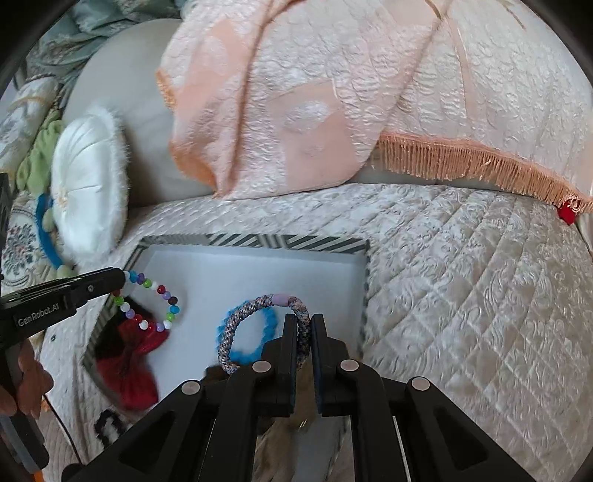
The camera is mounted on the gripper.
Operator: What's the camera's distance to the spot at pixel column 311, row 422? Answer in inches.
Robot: 5.6 in
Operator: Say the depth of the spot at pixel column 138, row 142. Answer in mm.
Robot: 343 mm
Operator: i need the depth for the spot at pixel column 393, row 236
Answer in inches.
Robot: 9.1 in
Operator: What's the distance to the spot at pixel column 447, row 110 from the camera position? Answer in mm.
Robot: 168 mm
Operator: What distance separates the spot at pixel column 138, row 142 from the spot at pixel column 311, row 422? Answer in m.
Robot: 0.545 m
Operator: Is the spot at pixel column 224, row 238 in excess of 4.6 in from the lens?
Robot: yes
